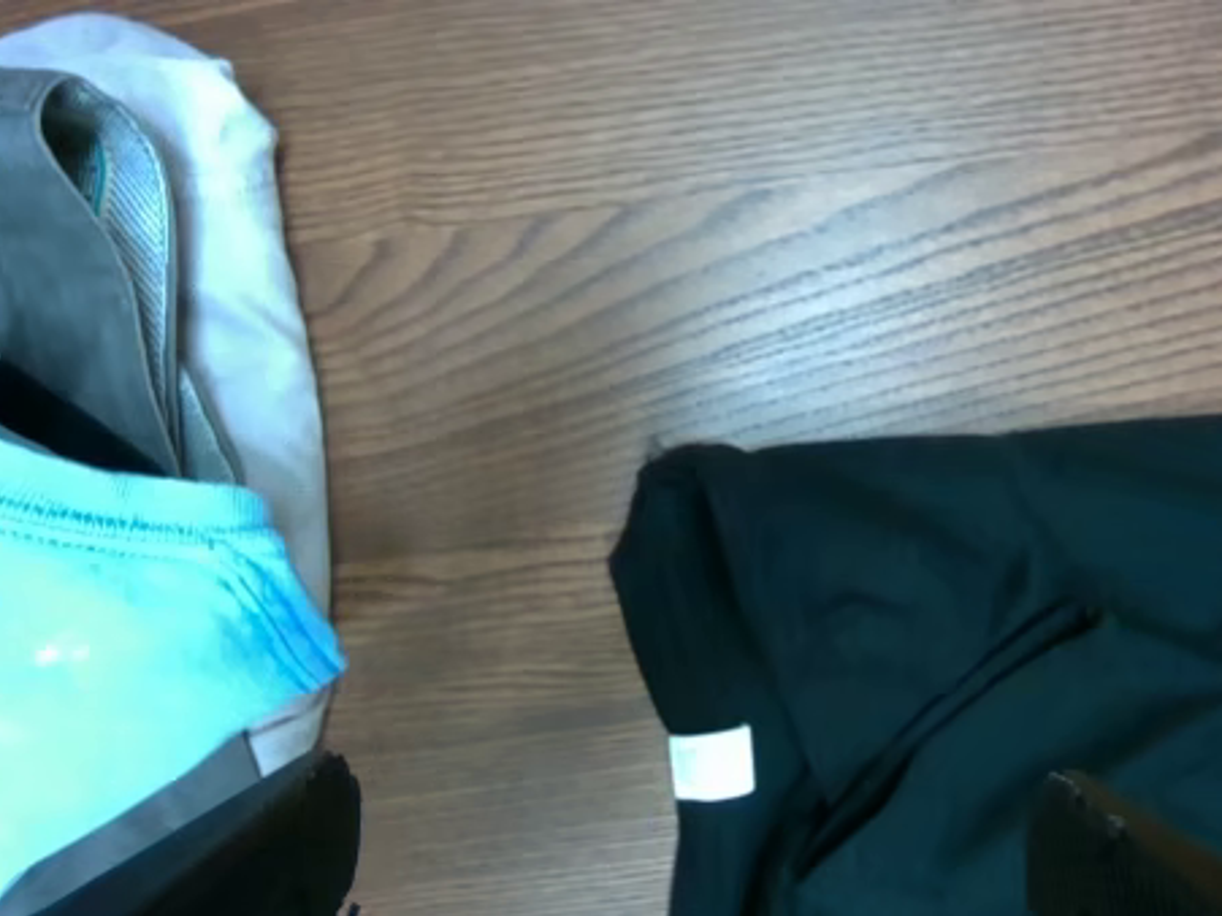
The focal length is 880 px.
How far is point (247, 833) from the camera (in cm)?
7.3
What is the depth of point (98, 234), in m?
0.26
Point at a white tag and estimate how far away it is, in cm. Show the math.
Pixel: (711, 757)
Opposite edges: (673, 772), (751, 760)
Size in pixels = √((751 - 673)² + (772 - 760)²) = 79 px
True size ≈ 3.1 cm
Depth = focal length × true size / size in pixels = 880 × 3.1 / 79 = 34.5 cm
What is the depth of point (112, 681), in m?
0.23
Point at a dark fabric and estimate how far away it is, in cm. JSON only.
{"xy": [1217, 608], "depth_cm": 34.2}
